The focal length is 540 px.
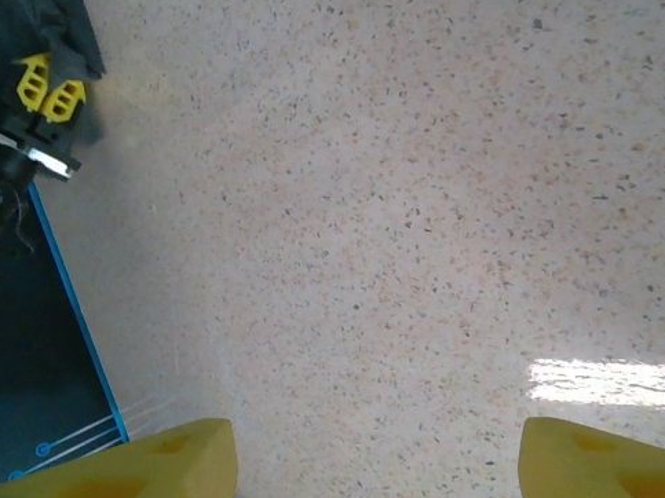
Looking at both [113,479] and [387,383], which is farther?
[387,383]

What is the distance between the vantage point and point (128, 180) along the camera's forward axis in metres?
0.505

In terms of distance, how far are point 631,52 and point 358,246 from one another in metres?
0.167

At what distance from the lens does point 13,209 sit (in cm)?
47.0

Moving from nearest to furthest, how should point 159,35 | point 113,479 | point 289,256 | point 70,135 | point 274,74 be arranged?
point 113,479, point 274,74, point 289,256, point 159,35, point 70,135

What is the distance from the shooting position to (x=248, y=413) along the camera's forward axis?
463mm

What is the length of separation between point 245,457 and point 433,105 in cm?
38.2

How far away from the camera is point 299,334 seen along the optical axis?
0.370 metres

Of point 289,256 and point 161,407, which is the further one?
point 161,407

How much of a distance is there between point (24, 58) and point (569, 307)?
0.473 m

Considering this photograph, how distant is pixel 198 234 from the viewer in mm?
435

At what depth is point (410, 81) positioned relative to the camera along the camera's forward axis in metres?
0.242

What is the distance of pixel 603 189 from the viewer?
0.628ft

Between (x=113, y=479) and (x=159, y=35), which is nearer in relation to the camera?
(x=113, y=479)

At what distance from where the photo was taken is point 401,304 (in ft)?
0.945

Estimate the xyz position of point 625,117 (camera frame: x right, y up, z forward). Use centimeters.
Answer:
(10.2, 4.6, 17.9)

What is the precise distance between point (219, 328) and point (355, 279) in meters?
0.189

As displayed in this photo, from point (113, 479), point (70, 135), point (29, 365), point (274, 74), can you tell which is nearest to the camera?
point (113, 479)

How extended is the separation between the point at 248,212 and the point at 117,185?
219 mm

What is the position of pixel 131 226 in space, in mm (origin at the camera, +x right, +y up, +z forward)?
(-193, 22, 532)

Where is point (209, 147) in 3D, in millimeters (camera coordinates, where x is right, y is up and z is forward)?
(-86, 71, 384)

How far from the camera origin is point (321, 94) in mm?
286

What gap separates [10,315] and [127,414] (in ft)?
0.720
